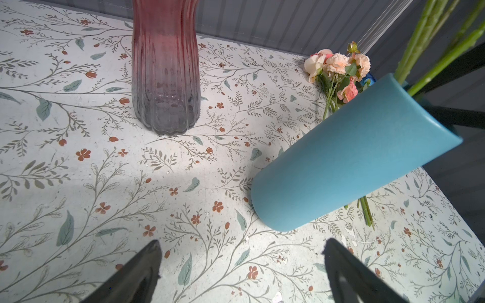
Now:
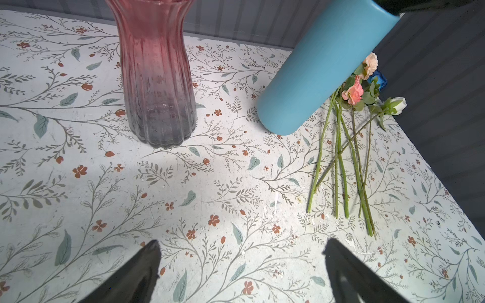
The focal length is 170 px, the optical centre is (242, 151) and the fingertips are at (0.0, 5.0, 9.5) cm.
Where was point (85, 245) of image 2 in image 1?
[88, 226]
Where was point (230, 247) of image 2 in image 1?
[234, 232]
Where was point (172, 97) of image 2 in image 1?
[180, 87]
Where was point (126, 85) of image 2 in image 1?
[136, 73]
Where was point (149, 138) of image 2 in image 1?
[155, 125]
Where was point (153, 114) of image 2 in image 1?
[161, 102]
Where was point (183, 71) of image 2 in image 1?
[192, 63]
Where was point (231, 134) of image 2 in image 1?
[233, 126]
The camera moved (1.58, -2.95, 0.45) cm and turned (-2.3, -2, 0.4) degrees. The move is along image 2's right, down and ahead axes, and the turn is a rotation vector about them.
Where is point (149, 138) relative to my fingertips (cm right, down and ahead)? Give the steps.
Same point in image 1: (155, 125)
Lens distortion: small
Without the rotation = (155, 125) rotated by (2.3, 2, -0.4) degrees = (162, 119)
Parallax in y = 119 - 138 = -19 px
Pixels from centre = 119 - 151 = -32 px
Depth = (focal length * move down - pixels from centre * move ahead) / parallax = (170 * (-2.95) - (-32) * 0.45) / (-19) = (-501.5 - (-14.4)) / (-19) = -487.1 / (-19) = 25.6 cm
Right of the camera: about -13.9 cm
Down from the camera: about -1.8 cm
From the fingertips = (right, down, depth) - fingertips = (-13.9, -1.8, 25.6) - (0.0, 5.0, 9.5) = (-13.9, -6.8, 16.1) cm
Would closing now pinch that exact spot? no
